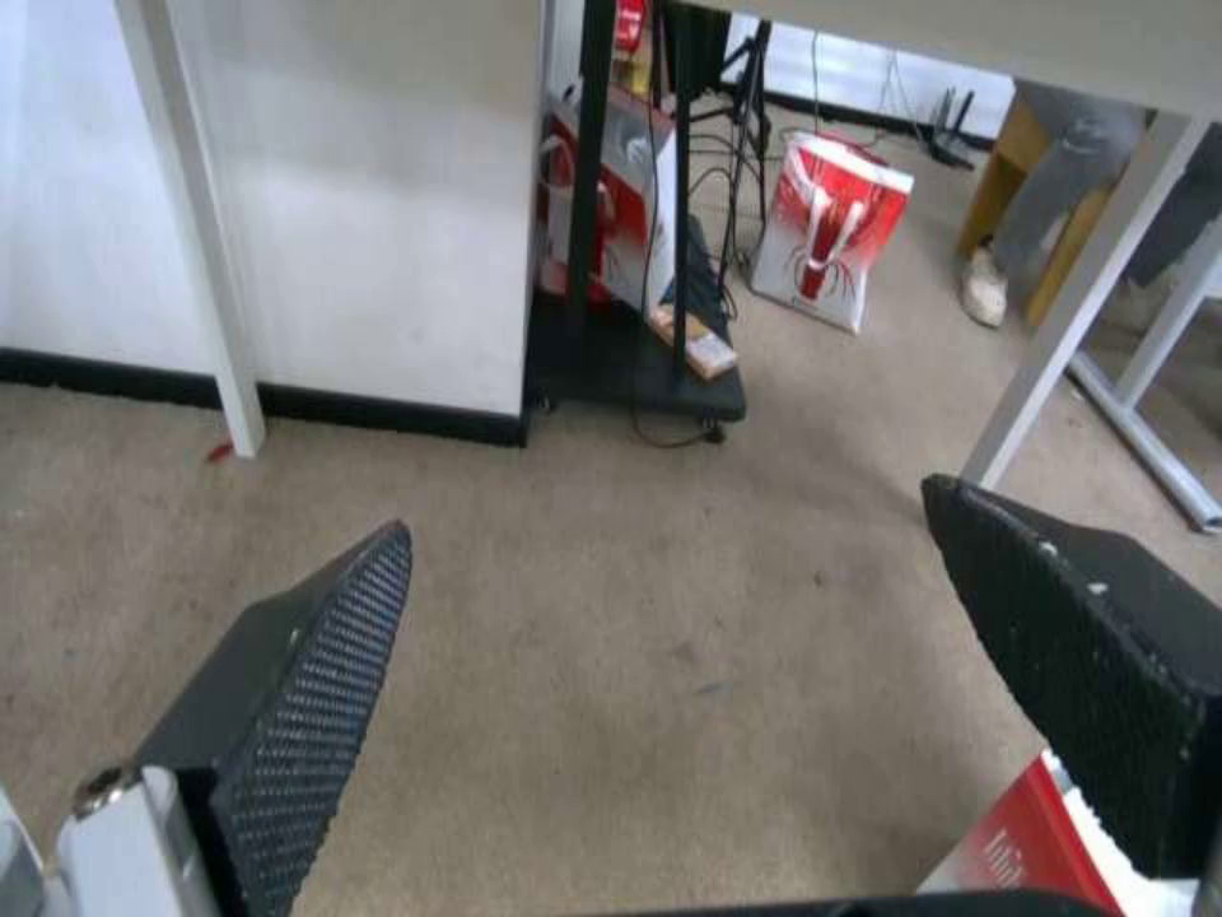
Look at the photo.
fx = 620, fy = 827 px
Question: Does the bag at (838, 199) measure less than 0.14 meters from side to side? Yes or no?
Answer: No.

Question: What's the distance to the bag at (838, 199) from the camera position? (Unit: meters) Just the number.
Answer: 1.429

